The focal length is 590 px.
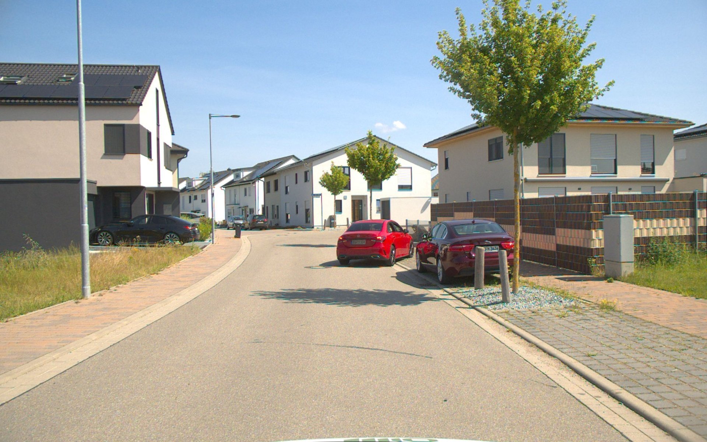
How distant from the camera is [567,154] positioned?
3143 centimetres

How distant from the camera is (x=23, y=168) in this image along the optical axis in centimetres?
2730

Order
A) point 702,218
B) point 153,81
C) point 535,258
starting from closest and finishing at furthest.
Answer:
point 702,218 → point 535,258 → point 153,81

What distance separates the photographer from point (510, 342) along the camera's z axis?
7.36 m

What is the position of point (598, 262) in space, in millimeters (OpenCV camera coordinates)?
(5685, 1016, 14105)

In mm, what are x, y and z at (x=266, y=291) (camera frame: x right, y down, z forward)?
(-1965, 1484, 12551)

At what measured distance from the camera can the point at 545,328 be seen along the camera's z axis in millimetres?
8022

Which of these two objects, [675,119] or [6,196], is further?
[675,119]

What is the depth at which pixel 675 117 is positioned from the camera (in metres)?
33.4

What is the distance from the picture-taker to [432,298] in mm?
11493

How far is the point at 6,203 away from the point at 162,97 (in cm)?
1200

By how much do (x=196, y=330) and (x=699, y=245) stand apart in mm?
12476

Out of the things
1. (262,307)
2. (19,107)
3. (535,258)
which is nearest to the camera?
(262,307)

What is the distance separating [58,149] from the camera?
2739cm

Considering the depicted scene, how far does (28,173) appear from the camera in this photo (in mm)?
27365

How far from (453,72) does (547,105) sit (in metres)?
1.90

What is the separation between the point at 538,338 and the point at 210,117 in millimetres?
26223

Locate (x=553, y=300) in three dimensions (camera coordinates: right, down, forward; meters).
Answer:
(3.38, 1.38, 10.35)

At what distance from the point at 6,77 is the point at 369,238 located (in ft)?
75.1

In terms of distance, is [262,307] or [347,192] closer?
[262,307]

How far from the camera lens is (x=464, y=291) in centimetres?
1253

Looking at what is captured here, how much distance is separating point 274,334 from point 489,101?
18.3ft
